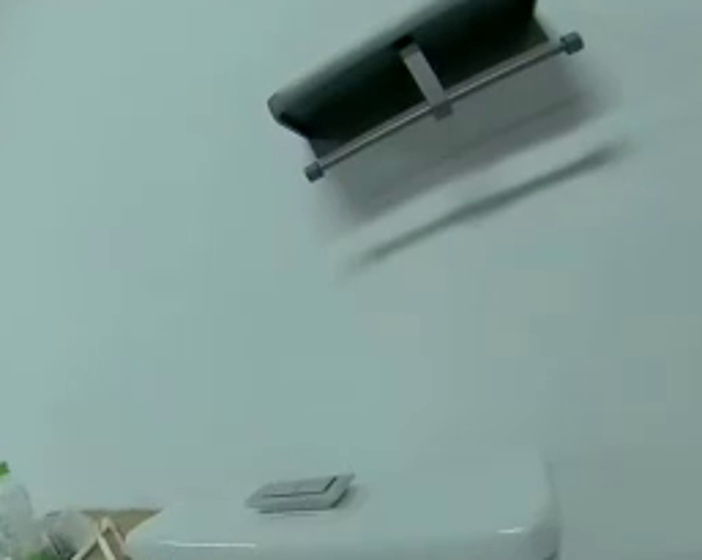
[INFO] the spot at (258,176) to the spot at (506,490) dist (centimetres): 43.3
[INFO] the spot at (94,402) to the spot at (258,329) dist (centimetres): 39.3
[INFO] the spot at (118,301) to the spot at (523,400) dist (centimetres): 58.6
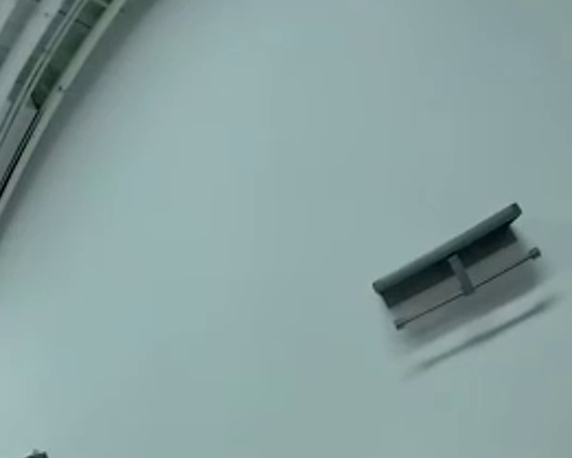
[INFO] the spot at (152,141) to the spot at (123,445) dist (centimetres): 106.1
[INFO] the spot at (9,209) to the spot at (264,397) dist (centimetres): 184.6
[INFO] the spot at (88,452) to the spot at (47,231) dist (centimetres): 104.1
